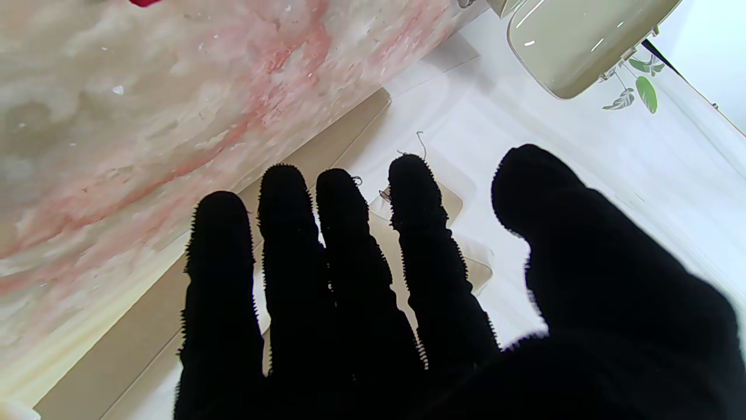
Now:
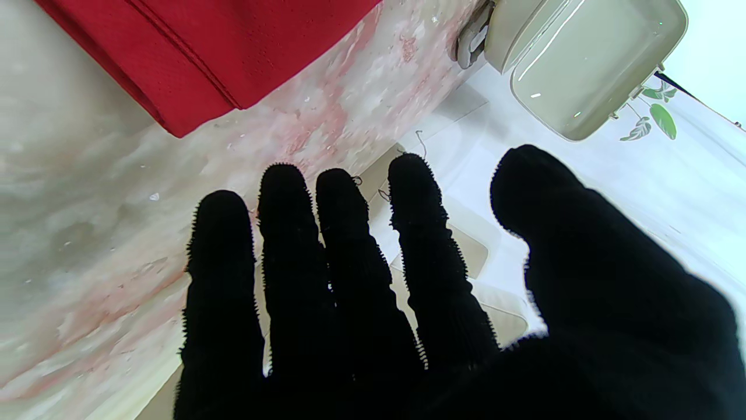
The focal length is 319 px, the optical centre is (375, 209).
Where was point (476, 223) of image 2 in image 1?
[454, 176]
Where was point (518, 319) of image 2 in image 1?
[484, 268]
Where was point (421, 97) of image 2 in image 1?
[410, 37]
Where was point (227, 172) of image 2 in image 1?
[199, 78]
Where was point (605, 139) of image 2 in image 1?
[589, 105]
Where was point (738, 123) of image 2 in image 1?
[715, 105]
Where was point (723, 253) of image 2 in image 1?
[679, 224]
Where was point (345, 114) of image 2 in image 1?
[329, 38]
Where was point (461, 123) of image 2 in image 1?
[450, 75]
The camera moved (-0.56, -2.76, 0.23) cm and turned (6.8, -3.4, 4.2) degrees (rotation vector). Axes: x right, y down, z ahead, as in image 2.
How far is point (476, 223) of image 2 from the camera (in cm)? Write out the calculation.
Same point in image 1: (454, 176)
Lens distortion: small
Corrected for the turn = (454, 176) rotated by (-6.8, 3.4, -4.2) degrees = (473, 207)
Parallax in y = 207 - 223 = -16 px
Pixels from centre = 207 - 209 = -2 px
Depth = (focal length * move down - pixels from centre * move ahead) / parallax = (319 * (-2.76) - (-2) * 0.23) / (-16) = (-880.44 - (-0.46)) / (-16) = -879.98 / (-16) = 55.0 cm
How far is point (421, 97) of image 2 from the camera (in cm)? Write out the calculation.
Same point in image 1: (410, 37)
Lens distortion: small
Corrected for the turn = (410, 37) rotated by (-6.8, 3.4, -4.2) degrees = (416, 80)
Parallax in y = 80 - 97 = -17 px
Pixels from centre = 80 - 209 = -129 px
Depth = (focal length * move down - pixels from centre * move ahead) / parallax = (319 * (-2.76) - (-129) * 0.23) / (-17) = (-880.44 - (-29.67)) / (-17) = -850.77 / (-17) = 50.0 cm
